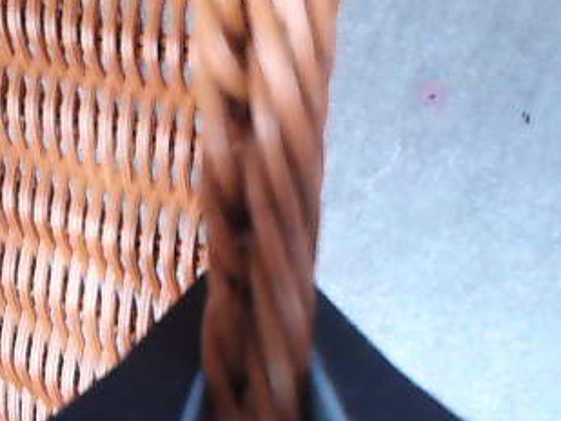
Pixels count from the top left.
**Of the point at (304, 19) and the point at (434, 372), which one is farther from the camera?**
The point at (434, 372).

**Of the point at (300, 376) and the point at (71, 68), which one is farther from the camera?**
The point at (71, 68).

**Of the point at (209, 260) and the point at (365, 100), which one is farther from the camera?**
The point at (365, 100).

**So how far away from us is the point at (529, 149) in this picture?**
32.8cm.

